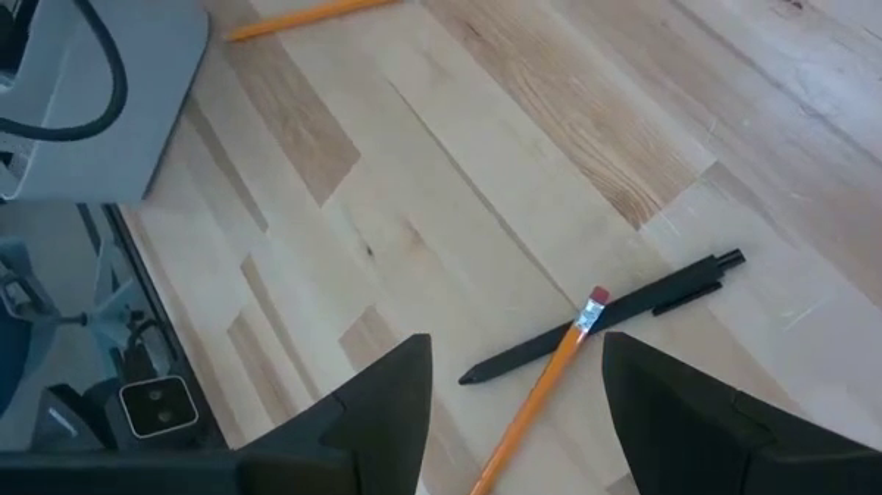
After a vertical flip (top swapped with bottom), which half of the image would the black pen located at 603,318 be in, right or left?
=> right
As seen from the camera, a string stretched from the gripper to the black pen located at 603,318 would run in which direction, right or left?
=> right
